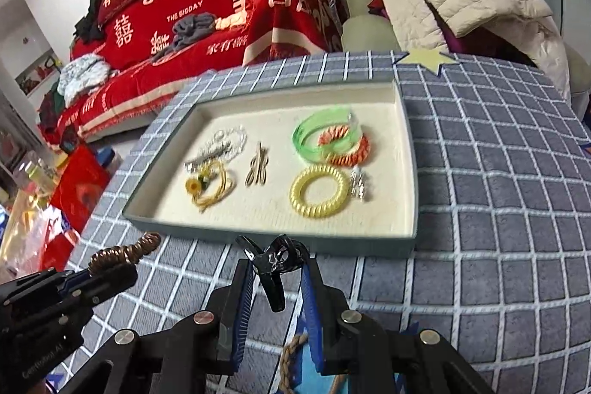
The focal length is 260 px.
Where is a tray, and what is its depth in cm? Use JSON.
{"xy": [378, 226], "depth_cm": 20.4}
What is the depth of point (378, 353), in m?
0.06
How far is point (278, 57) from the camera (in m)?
0.86
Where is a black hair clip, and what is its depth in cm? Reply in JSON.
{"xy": [285, 256], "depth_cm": 12.2}
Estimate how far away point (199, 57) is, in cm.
103.8
